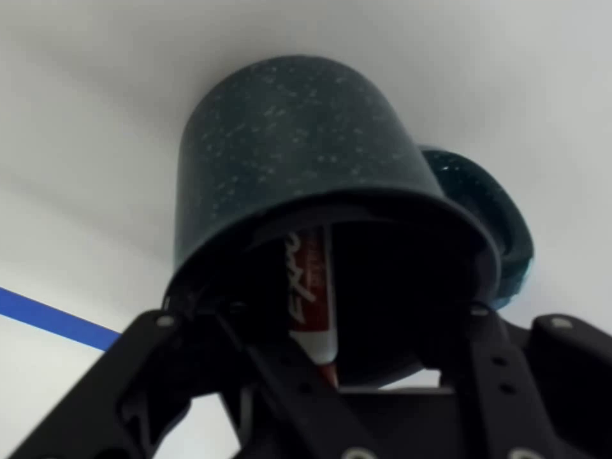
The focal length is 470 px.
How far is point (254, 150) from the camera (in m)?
0.13
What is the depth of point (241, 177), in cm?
12.7
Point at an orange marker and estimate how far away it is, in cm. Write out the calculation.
Location: (313, 288)
Opposite edges: (287, 308), (334, 305)
Apparent span = √((334 − 287)² + (308 − 305)²) = 47 px
Actual span ≈ 1.4 cm
Depth = focal length × actual span / apparent span = 470 × 1.4 / 47 = 14.0 cm
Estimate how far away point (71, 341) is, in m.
0.30
